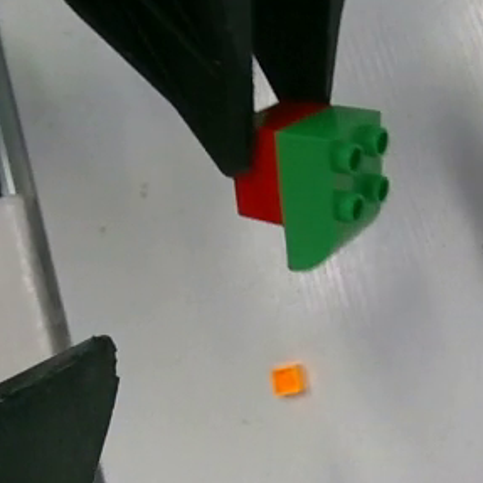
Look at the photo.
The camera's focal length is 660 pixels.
**Which direction, left or right from the camera's perspective, does the red lego at 258,185 travel if someone pushes it directly away from the green lego at 334,185?**
left

**If someone said the green lego at 334,185 is to the right of the red lego at 258,185 in this photo, would they be wrong?**
no

**If the lens is focused on the small orange lego at 288,379, should I tell the photographer to turn the focus nearer or farther to sharpen the green lego at 334,185?**
nearer

